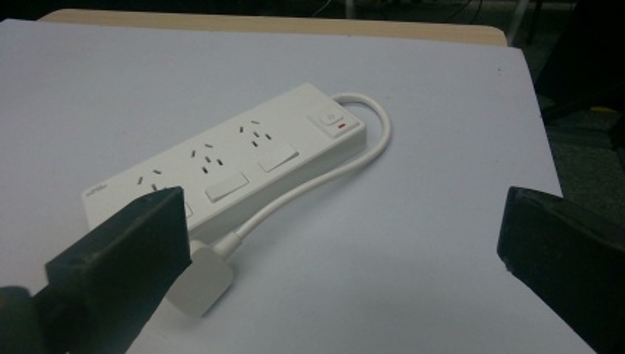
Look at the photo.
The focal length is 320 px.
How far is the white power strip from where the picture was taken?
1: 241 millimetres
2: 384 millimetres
1
